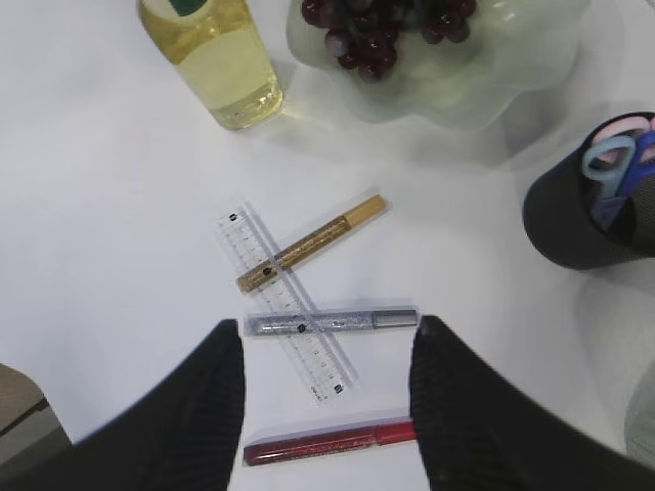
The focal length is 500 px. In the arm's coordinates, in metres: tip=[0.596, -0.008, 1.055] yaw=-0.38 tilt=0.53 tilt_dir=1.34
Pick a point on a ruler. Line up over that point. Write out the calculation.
Ruler: at (292, 307)
Spot straight below the gripper: (348, 293)
Offset right in the image ≈ -0.043 m
Offset up in the image ≈ -0.009 m
Image right, in the arm's axes = (cos(yaw), sin(yaw)) = (cos(-0.38), sin(-0.38)) = (0.929, -0.371)
Image up, in the arm's axes = (-sin(yaw), cos(yaw)) = (0.371, 0.929)
Move = offset right × image right + offset up × image up = -0.043 × (0.929, -0.371) + (-0.009) × (0.371, 0.929) = (-0.043, 0.008) m
Target = tip + move = (0.596, -0.008) + (-0.043, 0.008) = (0.553, 0.000) m
Length of the move = √((-0.043)² + 0.008²) = 0.044 m
Lined up before the move (within 0.02 m)? 0.044 ≥ 0.02, so no
